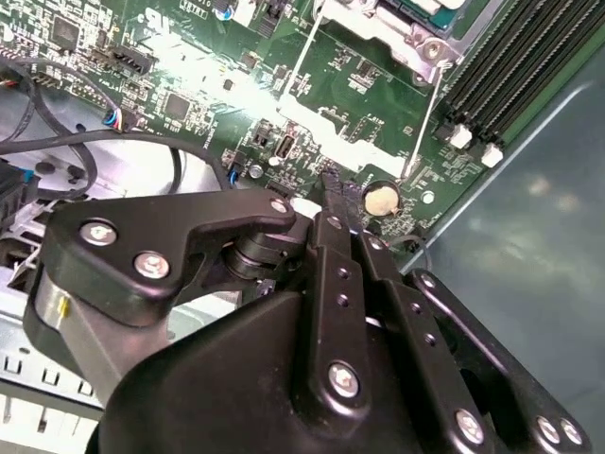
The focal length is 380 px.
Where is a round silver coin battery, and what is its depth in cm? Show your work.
Location: (383, 199)
Opposite edges: (379, 180), (384, 216)
Apparent span = sqrt((384 - 379)**2 + (216 - 180)**2) = 36 px
Actual span ~ 2.2 cm
Depth = focal length * actual span / apparent span = 380 * 2.2 / 36 = 23.2 cm
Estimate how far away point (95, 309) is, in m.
0.069
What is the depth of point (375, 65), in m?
0.180
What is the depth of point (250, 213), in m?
0.103
